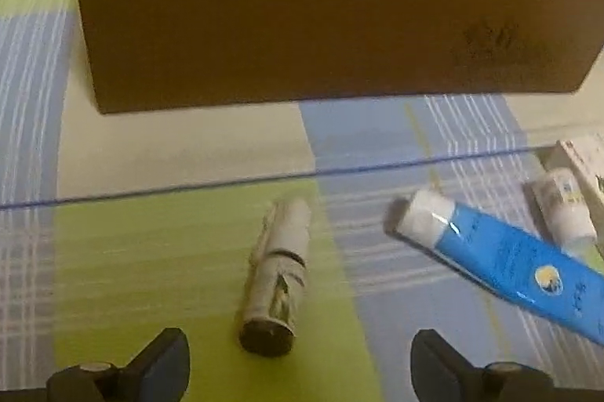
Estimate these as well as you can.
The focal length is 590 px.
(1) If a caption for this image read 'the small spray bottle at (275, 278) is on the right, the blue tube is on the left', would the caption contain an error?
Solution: yes
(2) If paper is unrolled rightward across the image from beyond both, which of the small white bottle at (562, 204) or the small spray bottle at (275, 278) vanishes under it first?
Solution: the small spray bottle
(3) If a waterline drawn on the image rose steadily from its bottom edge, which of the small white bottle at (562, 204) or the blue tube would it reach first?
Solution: the blue tube
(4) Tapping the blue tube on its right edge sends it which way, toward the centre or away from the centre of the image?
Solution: toward the centre
